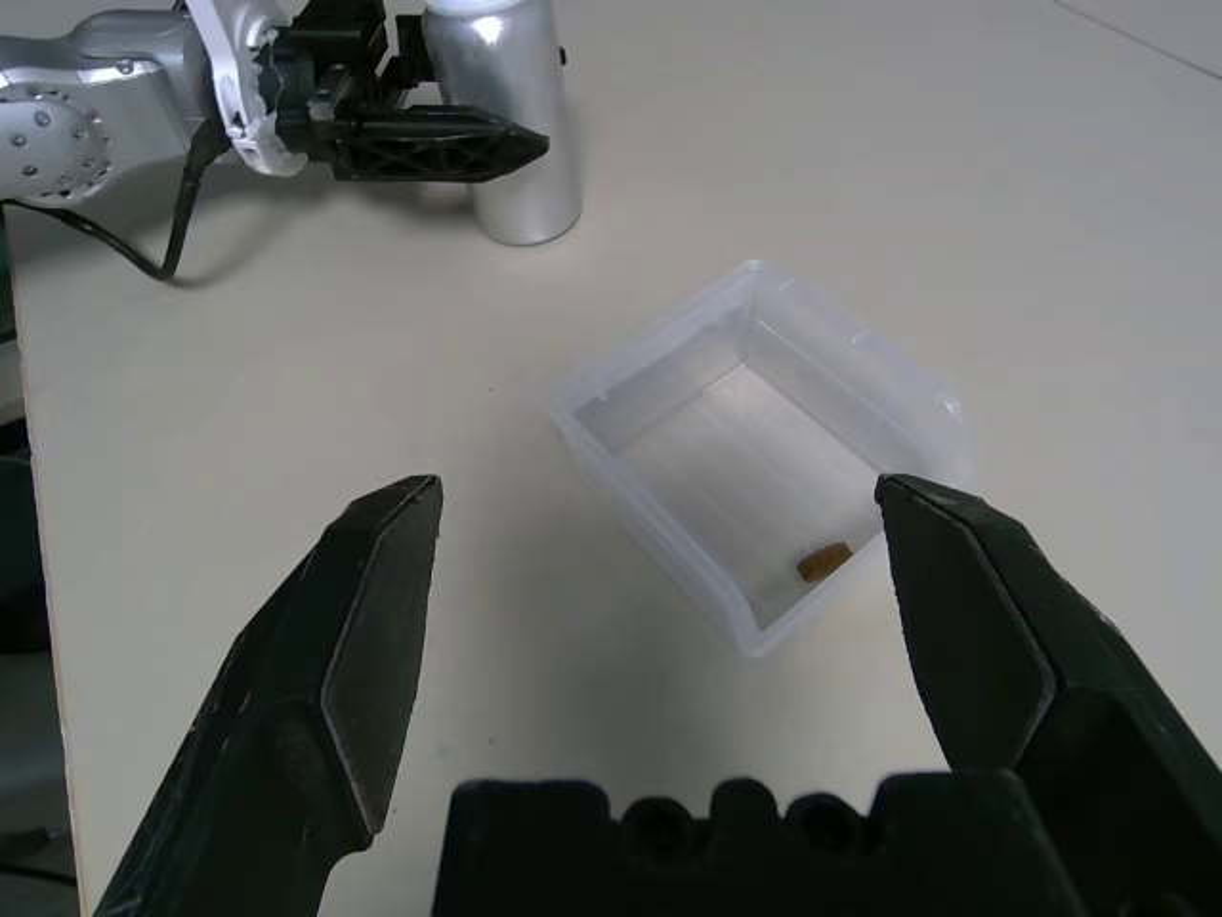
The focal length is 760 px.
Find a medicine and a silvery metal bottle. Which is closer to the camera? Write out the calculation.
Medicine: at (829, 558), depth ≈ 25.1 cm
Silvery metal bottle: at (493, 48), depth ≈ 28.7 cm
Comparison: 25.1 < 28.7
Closer: medicine
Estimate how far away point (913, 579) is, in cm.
11.1
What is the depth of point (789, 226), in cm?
34.9
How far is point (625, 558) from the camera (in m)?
0.26
